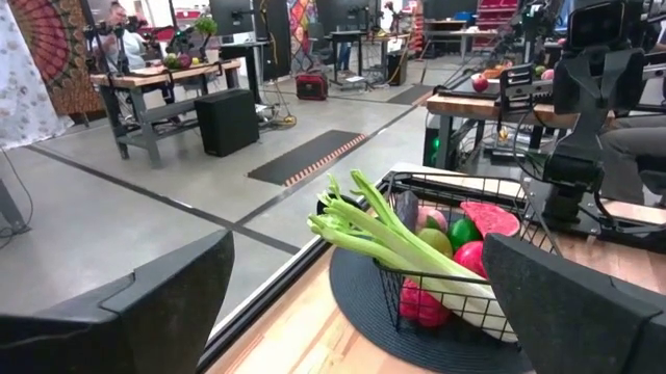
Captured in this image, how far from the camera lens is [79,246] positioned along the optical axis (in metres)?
2.133

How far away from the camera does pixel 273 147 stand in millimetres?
3645

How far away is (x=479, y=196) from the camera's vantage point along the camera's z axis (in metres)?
0.759

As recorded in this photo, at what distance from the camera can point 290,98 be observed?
216.80 inches

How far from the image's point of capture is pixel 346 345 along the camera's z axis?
1.461ft

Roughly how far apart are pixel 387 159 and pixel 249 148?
150.3 cm

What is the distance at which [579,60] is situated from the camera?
0.386 metres

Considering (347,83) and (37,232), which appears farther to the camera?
(347,83)

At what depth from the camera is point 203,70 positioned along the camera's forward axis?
3.437 metres

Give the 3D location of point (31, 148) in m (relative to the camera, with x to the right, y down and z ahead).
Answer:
(-3.544, -0.488, 3.892)

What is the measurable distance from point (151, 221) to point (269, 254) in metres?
1.000

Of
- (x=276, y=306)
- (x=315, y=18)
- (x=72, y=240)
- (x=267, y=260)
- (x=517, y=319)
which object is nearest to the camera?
(x=517, y=319)

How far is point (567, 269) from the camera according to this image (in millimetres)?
78

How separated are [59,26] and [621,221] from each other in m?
5.171

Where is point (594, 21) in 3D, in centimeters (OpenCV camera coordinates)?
(31.4, -20.4, 40.3)

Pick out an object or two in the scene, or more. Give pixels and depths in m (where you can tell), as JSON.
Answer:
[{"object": "watermelon slice", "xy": [489, 217], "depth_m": 0.534}, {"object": "basket", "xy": [457, 259]}, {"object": "celery", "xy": [385, 234], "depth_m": 0.392}]

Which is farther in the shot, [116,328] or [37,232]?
[37,232]

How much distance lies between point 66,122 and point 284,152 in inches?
117.85
